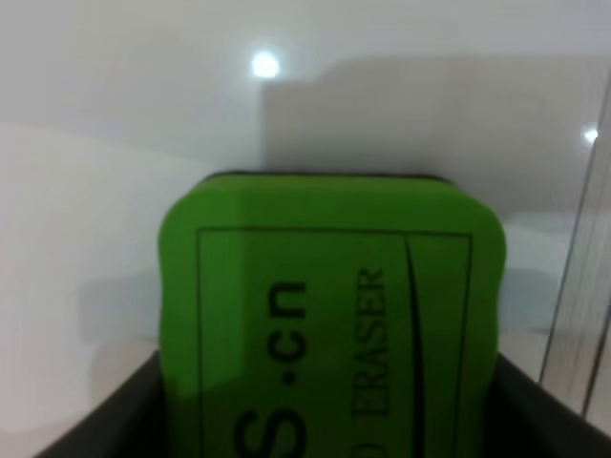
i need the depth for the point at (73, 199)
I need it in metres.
Roughly 0.125 m.
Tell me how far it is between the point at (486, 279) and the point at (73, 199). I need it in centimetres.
Straight line: 8.6 cm.
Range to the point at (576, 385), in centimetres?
Close to 14.2 cm.
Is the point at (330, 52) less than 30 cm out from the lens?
Yes
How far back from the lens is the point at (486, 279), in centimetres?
The point at (486, 279) sits about 9.5 cm away.
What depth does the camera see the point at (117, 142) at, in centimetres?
12.1 cm.
